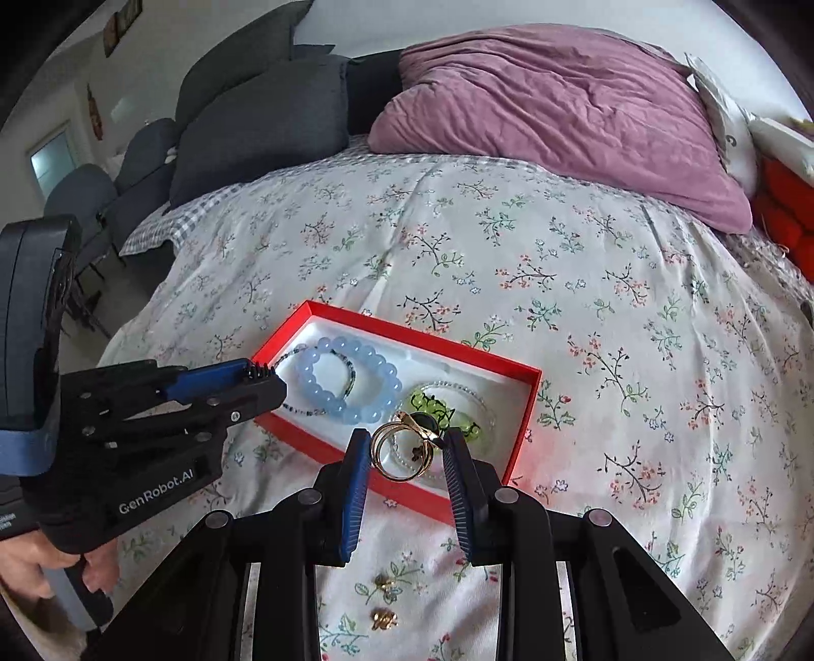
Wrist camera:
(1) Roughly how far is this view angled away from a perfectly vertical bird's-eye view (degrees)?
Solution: 42
